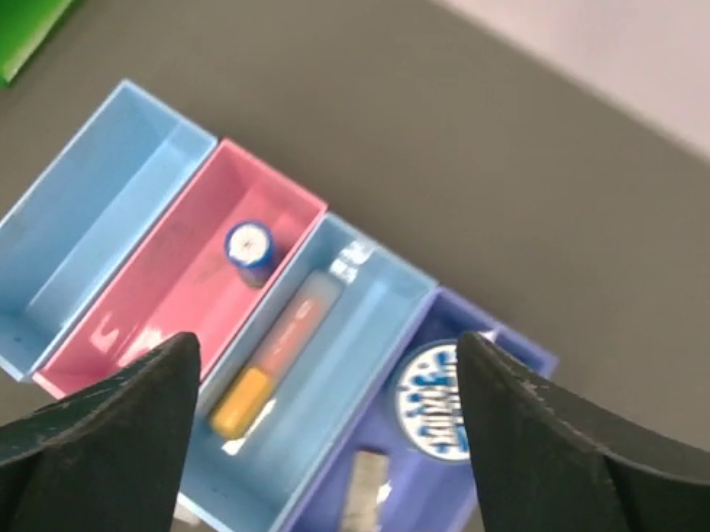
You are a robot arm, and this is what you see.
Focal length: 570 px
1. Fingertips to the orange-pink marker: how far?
approx 22 centimetres
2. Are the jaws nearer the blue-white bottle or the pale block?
Pretty sure it's the blue-white bottle.
